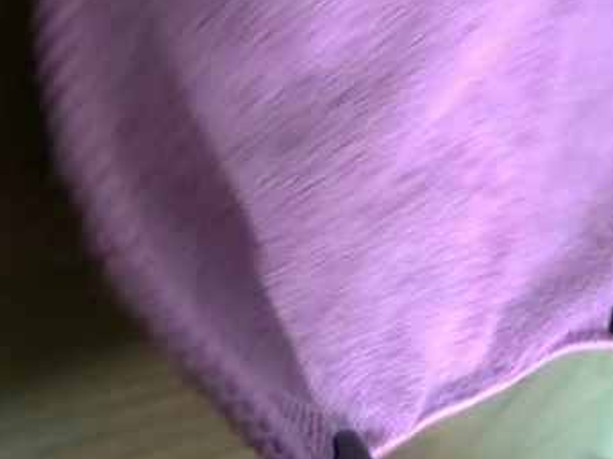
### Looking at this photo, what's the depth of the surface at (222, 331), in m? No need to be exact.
I'd say 0.11 m.

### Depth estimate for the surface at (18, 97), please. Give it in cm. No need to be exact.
7 cm from the camera.

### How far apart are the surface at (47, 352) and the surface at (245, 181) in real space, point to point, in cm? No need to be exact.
4 cm or so.

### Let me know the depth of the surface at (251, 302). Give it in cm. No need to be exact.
Estimated at 11 cm.

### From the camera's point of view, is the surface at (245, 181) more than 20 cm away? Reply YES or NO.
NO

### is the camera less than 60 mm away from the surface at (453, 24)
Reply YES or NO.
NO

